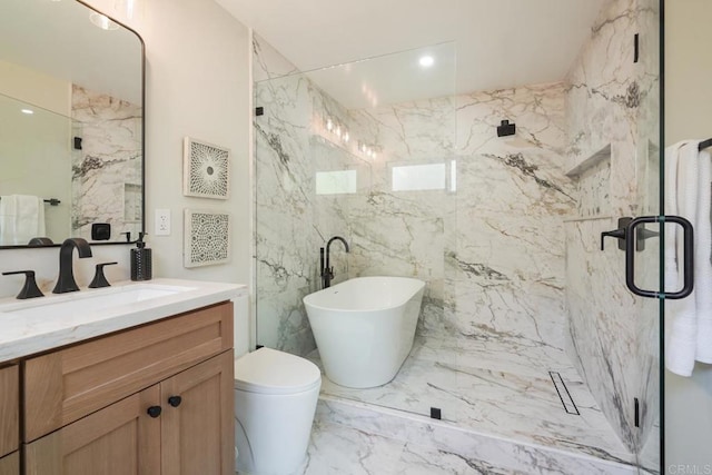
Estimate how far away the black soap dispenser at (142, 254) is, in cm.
137.4
